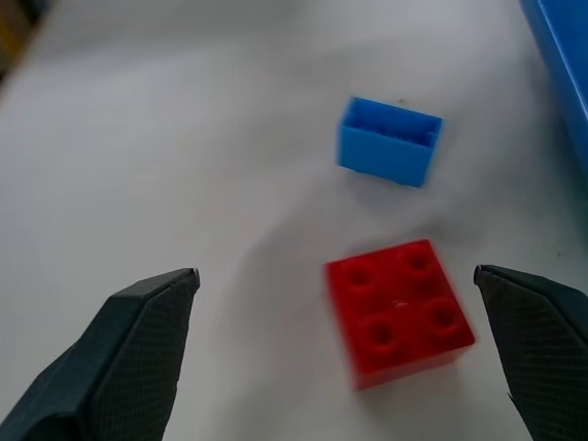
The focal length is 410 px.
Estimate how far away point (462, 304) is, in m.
0.13
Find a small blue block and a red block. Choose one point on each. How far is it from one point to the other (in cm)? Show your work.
Small blue block: at (388, 141), depth ≈ 14.0 cm
Red block: at (404, 327), depth ≈ 10.6 cm
Gap in the image plane ≈ 5.7 cm
Depth gap = 14.0 - 10.6 = 3.4 cm
Distance = √(gap in the image plane² + depth gap²) = √(5.7² + 3.4²) = 6.6 cm
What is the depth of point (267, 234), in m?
0.15
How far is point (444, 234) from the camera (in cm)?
14.3
